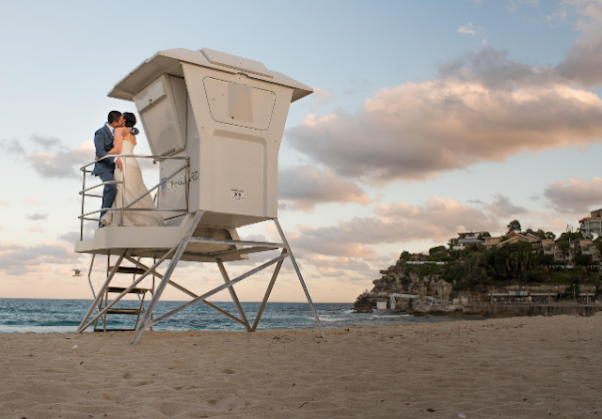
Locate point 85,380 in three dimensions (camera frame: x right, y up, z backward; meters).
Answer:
(-2.15, -1.70, -4.86)

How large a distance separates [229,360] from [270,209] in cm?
344

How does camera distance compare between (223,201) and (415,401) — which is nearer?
(415,401)

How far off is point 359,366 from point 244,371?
139 centimetres

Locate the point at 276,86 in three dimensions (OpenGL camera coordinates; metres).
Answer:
(-0.47, 2.31, -9.20)

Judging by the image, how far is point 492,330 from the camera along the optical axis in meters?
11.1

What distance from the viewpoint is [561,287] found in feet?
248

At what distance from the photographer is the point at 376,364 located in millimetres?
5984

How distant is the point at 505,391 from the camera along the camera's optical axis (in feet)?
15.2

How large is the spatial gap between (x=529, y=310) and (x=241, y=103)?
185 feet

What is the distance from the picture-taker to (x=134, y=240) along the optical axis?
8422 mm

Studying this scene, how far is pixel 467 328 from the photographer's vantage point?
11891 millimetres

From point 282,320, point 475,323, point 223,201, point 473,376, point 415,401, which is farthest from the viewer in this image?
point 282,320

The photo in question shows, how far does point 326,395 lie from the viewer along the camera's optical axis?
14.7ft

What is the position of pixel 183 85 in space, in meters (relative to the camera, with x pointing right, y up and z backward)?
(-2.11, 2.24, -8.81)

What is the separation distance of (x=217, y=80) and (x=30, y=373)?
17.6 feet

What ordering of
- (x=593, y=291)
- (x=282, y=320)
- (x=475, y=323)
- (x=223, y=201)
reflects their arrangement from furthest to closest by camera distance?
(x=593, y=291) > (x=282, y=320) > (x=475, y=323) > (x=223, y=201)

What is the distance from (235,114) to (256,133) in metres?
0.53

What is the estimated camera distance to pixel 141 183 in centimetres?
933

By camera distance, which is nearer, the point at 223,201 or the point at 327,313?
the point at 223,201

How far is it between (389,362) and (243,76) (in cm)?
546

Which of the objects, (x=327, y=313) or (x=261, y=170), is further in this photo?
(x=327, y=313)

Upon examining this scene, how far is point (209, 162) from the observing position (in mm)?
8289
